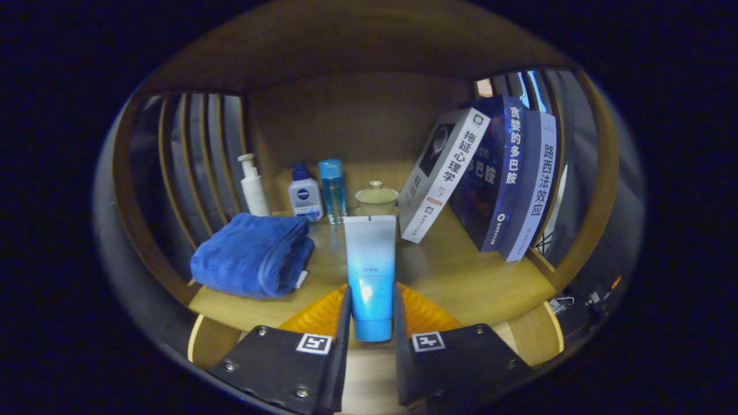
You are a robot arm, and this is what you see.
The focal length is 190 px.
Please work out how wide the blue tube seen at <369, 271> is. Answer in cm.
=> Just about 3.4 cm.
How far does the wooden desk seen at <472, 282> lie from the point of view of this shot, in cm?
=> Close to 21.0 cm.
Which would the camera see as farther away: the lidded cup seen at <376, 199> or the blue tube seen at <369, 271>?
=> Probably the lidded cup.
